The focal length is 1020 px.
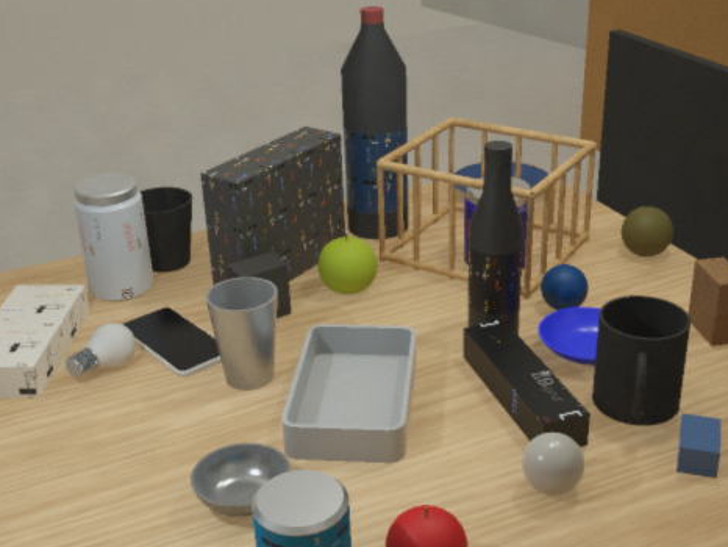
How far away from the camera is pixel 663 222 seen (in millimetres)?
1313

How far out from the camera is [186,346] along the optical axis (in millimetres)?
1171

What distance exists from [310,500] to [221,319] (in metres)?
0.33

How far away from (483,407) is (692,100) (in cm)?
69.3

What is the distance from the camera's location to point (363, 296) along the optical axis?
128.1cm

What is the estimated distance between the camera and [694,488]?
0.93 m

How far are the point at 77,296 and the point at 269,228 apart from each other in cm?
24.4

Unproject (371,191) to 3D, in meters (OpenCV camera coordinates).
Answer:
(0.010, -0.112, 1.394)

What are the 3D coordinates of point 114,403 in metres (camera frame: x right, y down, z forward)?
(-0.266, 0.139, 1.086)

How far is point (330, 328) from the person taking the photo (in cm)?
114.0

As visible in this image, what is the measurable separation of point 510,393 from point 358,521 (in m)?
0.22

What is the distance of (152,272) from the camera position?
1317mm

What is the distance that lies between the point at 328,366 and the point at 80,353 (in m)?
0.27

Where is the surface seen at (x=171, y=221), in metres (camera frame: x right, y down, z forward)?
(-0.250, -0.068, 1.317)

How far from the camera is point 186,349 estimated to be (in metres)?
1.17

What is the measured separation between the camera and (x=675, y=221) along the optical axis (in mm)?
1594

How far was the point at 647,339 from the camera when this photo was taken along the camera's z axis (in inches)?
38.33
